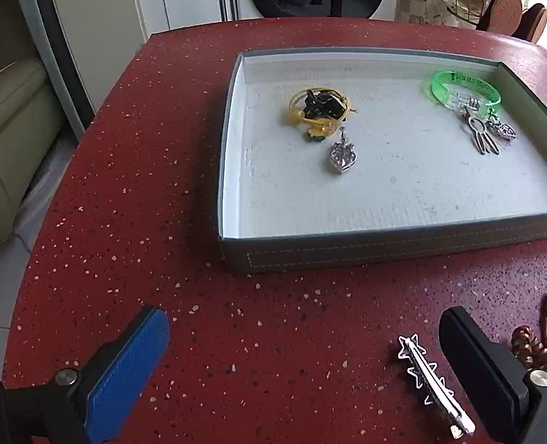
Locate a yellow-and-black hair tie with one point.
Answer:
(318, 110)

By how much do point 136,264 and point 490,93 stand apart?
1.171 ft

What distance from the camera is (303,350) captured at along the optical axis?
6.14 inches

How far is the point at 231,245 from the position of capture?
0.157 metres

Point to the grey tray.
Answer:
(405, 247)

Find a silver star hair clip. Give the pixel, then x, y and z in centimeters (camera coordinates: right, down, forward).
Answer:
(434, 384), at (7.6, 8.0, 13.0)

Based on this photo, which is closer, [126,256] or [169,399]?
[169,399]

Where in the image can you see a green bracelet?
[466,89]

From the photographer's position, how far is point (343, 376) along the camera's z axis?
14.6cm

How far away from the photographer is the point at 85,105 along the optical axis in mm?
925

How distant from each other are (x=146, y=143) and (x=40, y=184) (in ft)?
3.475

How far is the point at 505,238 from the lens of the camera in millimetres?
168

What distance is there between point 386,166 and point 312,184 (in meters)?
0.056

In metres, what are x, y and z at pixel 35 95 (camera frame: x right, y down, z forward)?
(-0.764, -0.388, 0.769)

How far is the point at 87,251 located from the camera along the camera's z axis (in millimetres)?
205

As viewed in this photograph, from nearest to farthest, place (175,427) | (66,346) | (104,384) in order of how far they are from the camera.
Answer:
(104,384)
(175,427)
(66,346)

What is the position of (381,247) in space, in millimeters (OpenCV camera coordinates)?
(56, 13, 162)

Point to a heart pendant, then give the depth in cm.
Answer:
[342,157], 22.2 cm

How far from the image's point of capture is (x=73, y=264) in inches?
7.84

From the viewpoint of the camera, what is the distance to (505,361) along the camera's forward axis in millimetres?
67

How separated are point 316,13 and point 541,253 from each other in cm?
114.9

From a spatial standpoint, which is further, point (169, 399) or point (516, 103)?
point (516, 103)
